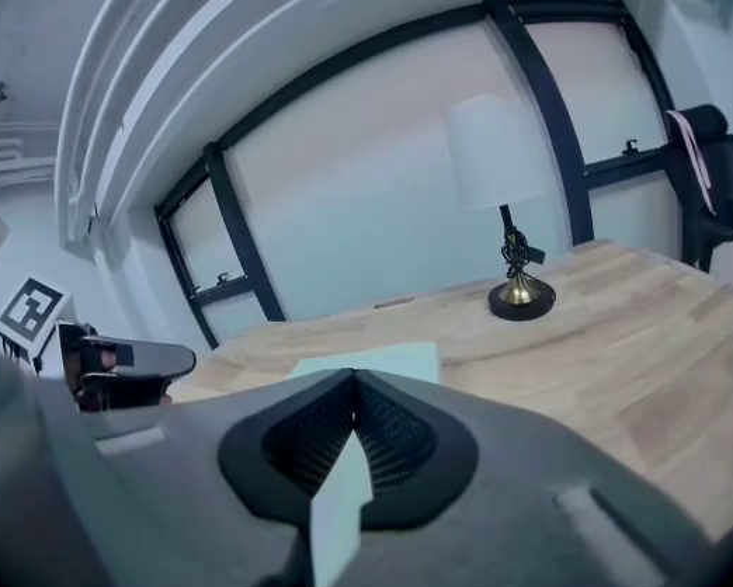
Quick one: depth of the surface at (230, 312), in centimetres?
Maybe 138.3cm.
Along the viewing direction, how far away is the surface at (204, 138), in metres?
Maybe 0.778m.
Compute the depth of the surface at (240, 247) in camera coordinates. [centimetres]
It's about 105.9cm away.
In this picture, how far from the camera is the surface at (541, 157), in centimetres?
60.0cm.
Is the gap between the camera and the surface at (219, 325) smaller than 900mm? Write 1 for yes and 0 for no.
0
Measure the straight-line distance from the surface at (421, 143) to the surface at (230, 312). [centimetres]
They're about 156.7cm apart.
